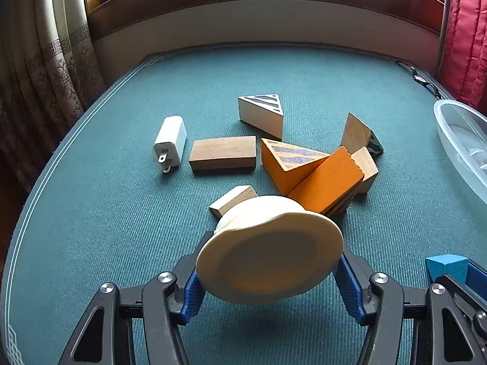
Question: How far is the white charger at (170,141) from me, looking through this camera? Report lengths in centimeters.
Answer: The white charger at (170,141) sits 16.9 cm from the camera.

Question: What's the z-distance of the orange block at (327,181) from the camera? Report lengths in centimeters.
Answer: In this image, the depth of the orange block at (327,181) is roughly 14.7 cm.

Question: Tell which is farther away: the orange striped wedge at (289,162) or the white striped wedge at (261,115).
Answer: In terms of distance to the camera, between the orange striped wedge at (289,162) and the white striped wedge at (261,115) the larger belongs to the white striped wedge.

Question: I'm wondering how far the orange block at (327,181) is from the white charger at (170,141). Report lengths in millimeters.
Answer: The 3D distance between the white charger at (170,141) and the orange block at (327,181) comes to 134 mm.

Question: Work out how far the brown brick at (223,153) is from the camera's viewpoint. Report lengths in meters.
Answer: The brown brick at (223,153) sits 0.181 m from the camera.

